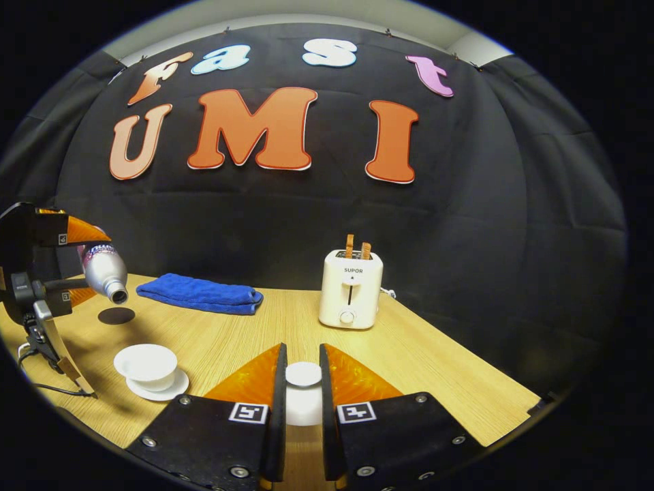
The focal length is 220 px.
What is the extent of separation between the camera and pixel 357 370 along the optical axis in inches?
4.25

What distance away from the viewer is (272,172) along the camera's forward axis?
596 mm

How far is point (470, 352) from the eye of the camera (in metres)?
0.319

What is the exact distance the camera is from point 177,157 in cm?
53.2

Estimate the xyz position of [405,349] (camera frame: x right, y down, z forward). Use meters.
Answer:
(0.158, 0.224, 0.360)

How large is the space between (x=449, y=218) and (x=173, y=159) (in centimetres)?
94.3

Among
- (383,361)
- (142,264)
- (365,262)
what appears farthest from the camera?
(142,264)

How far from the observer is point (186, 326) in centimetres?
37.3

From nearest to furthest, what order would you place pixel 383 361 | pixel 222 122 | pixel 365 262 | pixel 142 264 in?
pixel 383 361, pixel 365 262, pixel 222 122, pixel 142 264

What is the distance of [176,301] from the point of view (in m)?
0.468

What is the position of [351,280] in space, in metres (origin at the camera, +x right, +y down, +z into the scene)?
(0.049, 0.079, 0.428)

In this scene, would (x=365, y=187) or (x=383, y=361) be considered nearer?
(x=383, y=361)

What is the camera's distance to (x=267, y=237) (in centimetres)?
64.3

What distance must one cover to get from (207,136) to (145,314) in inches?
24.21

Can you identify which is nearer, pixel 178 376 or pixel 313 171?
pixel 178 376

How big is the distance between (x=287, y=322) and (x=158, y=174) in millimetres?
674

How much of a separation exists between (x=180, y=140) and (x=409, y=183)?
29.84 inches

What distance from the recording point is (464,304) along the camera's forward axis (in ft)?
2.121

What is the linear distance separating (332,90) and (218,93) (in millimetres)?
381

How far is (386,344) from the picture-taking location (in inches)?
15.17

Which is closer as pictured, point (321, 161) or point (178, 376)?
point (178, 376)

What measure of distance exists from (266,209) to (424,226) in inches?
19.88

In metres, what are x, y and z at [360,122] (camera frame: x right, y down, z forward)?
(0.114, -0.427, 0.569)
